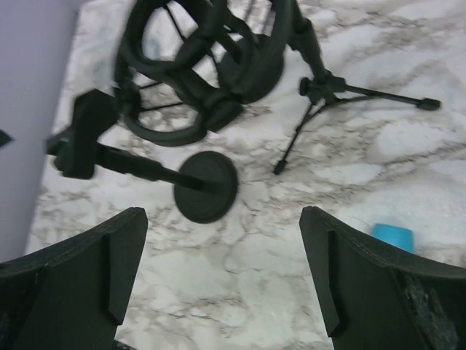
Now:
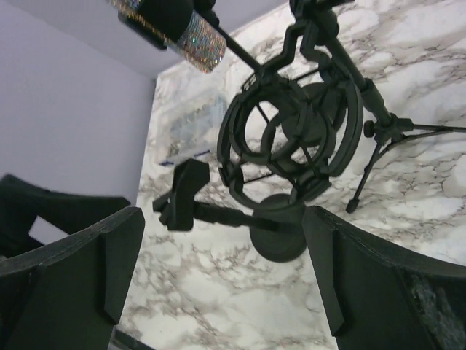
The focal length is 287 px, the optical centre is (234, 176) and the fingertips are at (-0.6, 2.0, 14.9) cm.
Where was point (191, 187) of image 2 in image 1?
[95, 125]
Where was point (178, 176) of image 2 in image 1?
[77, 110]
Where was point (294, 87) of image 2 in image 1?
out of view
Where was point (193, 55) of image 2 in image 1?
out of view
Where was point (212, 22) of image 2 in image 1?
out of view
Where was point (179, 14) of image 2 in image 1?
out of view
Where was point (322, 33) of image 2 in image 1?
out of view
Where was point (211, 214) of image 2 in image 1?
[121, 163]
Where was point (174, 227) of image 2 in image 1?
[70, 173]
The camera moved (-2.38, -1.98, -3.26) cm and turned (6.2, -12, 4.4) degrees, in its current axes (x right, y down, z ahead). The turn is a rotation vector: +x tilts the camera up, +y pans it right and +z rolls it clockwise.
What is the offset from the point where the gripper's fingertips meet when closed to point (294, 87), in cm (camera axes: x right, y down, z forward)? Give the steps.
Match in image 1: out of view, so can't triangulate
Depth by eye: about 17.0 cm
Right of the camera = (x - centre x) * depth / focal length = (294 - 234) * 17.0 / 287 = 3.6 cm
Down from the camera = (y - centre y) * depth / focal length = (87 - 176) * 17.0 / 287 = -5.3 cm
From the fingertips = (right, down, depth) - fingertips = (3.6, -5.3, 17.0) - (-0.6, 2.0, 14.9) = (4.2, -7.3, 2.1) cm
Would closing now pinch that exact spot? no
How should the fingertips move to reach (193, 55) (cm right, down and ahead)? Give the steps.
Match in image 1: out of view, so can't triangulate
Depth by eye: about 25.9 cm
Right of the camera = (x - centre x) * depth / focal length = (193 - 234) * 25.9 / 287 = -3.7 cm
Down from the camera = (y - centre y) * depth / focal length = (55 - 176) * 25.9 / 287 = -10.9 cm
From the fingertips = (right, down, depth) - fingertips = (-3.7, -10.9, 25.9) - (-0.6, 2.0, 14.9) = (-3.1, -12.9, 11.0) cm
Would closing now pinch that exact spot? no
